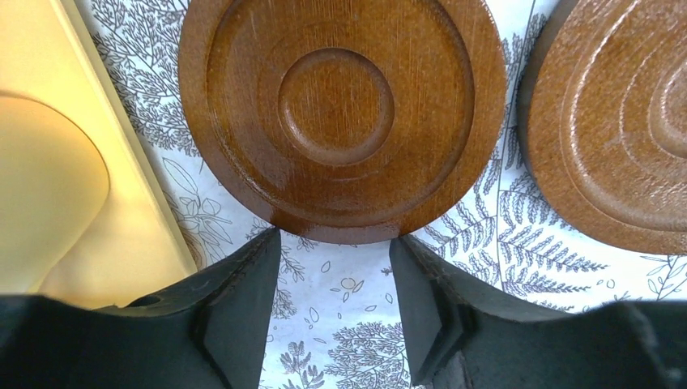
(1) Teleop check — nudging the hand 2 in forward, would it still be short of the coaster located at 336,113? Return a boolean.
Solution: False
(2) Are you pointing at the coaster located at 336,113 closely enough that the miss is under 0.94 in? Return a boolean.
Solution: False
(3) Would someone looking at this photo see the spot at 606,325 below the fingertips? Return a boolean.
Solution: True
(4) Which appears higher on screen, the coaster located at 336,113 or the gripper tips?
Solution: The coaster located at 336,113
